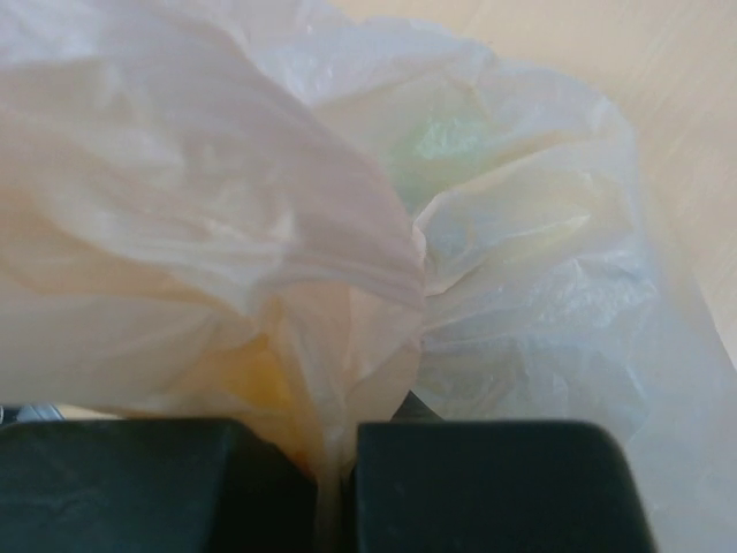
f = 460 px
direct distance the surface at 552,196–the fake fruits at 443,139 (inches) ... 2.8
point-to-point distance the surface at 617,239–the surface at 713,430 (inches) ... 4.2
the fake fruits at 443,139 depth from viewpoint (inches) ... 10.9
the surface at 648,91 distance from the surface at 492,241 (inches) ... 4.8
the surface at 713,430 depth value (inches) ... 8.8
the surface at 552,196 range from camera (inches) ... 10.3
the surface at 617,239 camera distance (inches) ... 9.7
